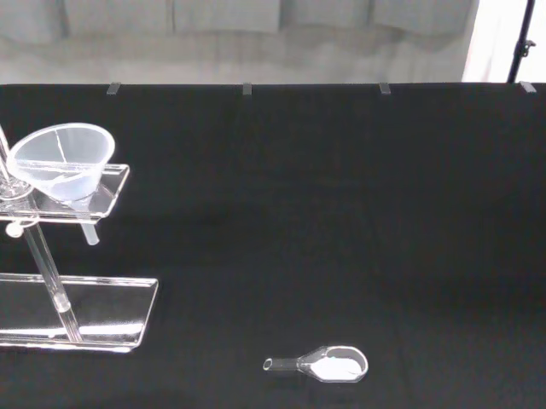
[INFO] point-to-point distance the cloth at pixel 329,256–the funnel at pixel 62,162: 0.344 m
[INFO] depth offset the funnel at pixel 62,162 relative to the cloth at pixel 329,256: -0.187 m
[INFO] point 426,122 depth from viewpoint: 0.930 m
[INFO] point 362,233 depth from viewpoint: 0.708 m
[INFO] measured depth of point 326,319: 0.598 m
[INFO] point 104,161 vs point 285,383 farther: Point 285,383
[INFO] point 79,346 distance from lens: 0.568 m
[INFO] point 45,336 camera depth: 0.578 m
